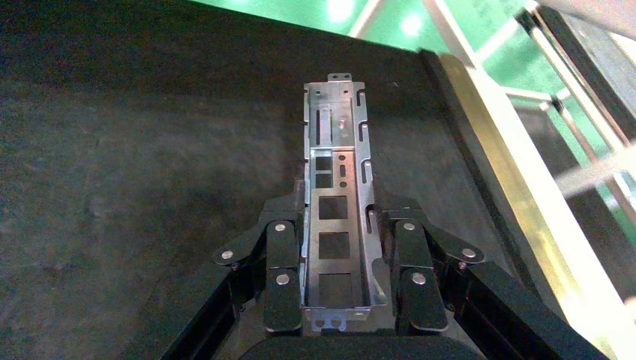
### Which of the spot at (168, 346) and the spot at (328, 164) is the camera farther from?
the spot at (328, 164)

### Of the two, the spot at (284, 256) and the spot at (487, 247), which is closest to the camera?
the spot at (284, 256)

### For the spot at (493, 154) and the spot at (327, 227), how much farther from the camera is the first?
about 14.7 cm

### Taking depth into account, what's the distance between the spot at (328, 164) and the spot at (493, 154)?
about 20.4 cm

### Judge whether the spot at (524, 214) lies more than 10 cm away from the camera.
yes

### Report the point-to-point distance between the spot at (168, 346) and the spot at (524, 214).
about 30.5 cm

